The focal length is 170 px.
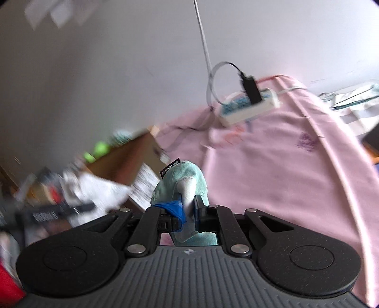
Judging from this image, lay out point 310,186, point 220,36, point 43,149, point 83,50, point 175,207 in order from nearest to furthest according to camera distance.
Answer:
point 175,207 → point 310,186 → point 220,36 → point 83,50 → point 43,149

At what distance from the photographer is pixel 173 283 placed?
41 millimetres

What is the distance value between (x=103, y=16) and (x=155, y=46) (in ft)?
0.885

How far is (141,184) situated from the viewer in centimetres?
35.5

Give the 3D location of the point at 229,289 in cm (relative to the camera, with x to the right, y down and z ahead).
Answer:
(1.1, 3.8, 3.7)

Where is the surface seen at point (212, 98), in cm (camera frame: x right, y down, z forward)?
(8.8, -20.9, 64.2)

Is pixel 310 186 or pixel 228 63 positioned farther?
pixel 228 63

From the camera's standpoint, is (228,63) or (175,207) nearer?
(175,207)

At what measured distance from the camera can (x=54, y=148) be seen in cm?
93.7

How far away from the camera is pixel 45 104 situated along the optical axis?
2.413ft

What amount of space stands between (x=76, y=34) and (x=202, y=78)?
590 mm

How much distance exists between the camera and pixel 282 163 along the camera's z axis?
0.271 meters

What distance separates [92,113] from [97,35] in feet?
1.248

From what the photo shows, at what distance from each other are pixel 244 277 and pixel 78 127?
994 mm

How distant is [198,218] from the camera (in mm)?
94

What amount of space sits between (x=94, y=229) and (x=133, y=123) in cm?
73.6

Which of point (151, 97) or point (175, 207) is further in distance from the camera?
point (151, 97)

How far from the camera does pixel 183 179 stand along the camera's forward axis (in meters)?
0.124

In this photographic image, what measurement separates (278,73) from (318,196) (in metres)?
0.516

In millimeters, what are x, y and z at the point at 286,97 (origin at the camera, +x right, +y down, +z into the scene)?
(258, -151, 403)

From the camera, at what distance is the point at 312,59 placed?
46.9 centimetres

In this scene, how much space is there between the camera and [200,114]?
0.622m

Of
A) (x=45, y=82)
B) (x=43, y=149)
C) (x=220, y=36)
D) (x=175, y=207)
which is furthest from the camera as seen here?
(x=43, y=149)
